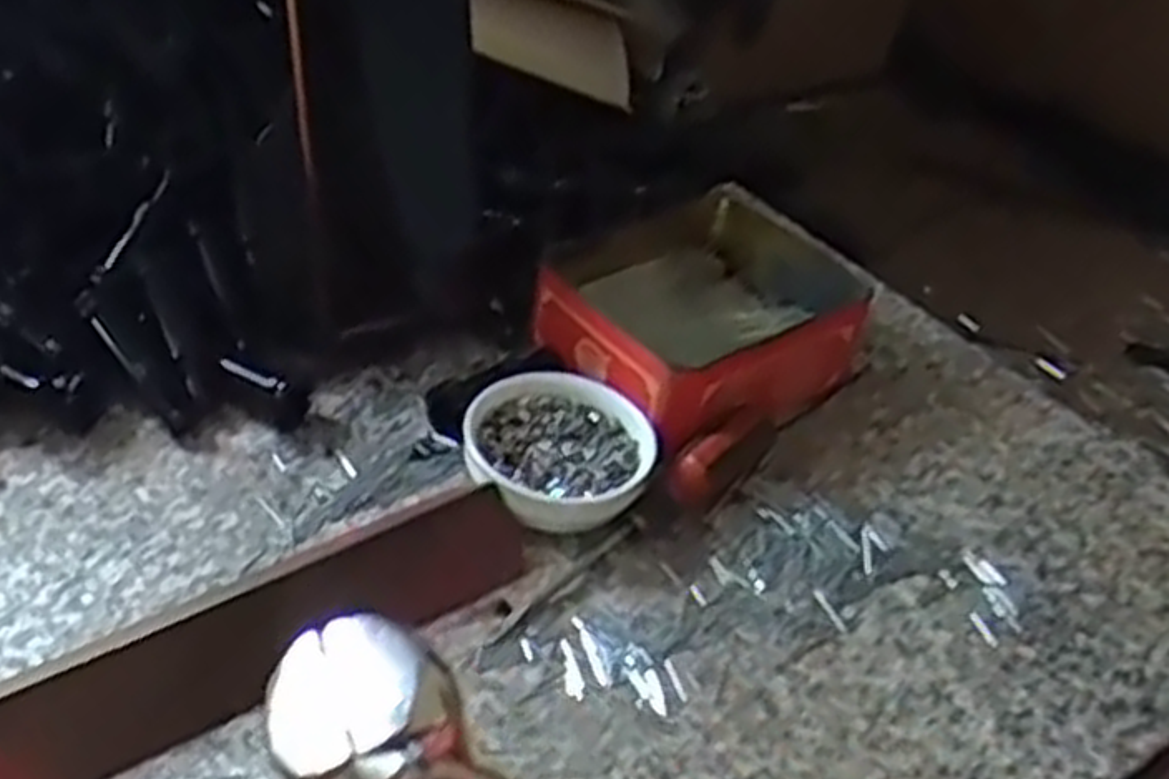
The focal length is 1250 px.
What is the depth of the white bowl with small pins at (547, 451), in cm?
48.3
